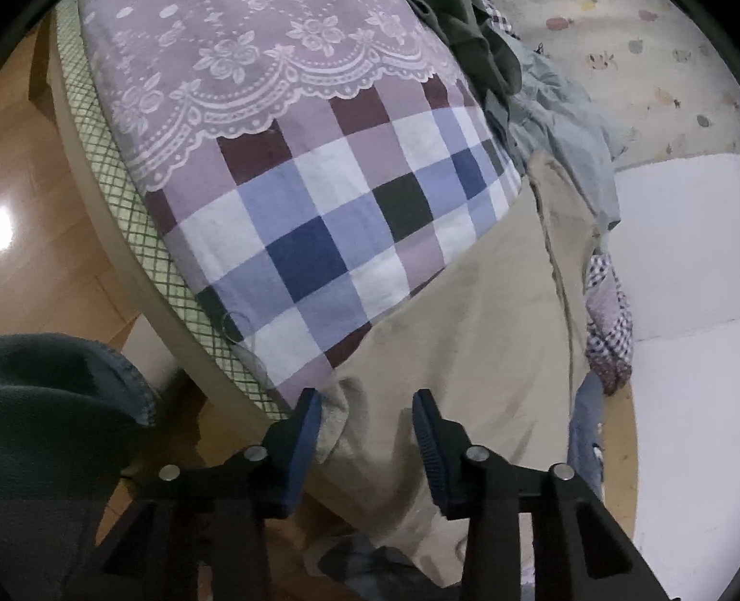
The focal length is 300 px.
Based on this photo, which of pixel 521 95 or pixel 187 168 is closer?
pixel 187 168

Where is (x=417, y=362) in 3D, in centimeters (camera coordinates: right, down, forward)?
(2.3, 2.9, 13.8)

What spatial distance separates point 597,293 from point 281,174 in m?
1.22

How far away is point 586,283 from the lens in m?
0.53

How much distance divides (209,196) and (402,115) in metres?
0.09

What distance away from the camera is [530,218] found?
0.21 m

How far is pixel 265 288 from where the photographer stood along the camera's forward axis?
0.345ft

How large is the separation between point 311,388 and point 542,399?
20.7 centimetres

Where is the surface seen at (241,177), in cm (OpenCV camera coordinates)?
(-4.6, -4.6, 9.5)

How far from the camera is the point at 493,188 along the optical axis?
15.8cm

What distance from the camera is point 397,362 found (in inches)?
5.26

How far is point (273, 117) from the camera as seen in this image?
95 mm

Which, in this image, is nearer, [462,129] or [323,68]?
[323,68]

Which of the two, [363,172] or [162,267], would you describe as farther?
[363,172]

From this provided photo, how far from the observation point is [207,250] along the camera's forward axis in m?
0.09

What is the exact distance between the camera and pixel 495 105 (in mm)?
192

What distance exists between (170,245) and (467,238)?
135mm

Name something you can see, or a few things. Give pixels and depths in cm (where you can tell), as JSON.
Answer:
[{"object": "beige garment", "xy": [471, 344], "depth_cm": 15.2}, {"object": "lace-patterned purple cover", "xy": [254, 75]}, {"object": "checked bedsheet", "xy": [321, 219], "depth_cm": 11.1}]
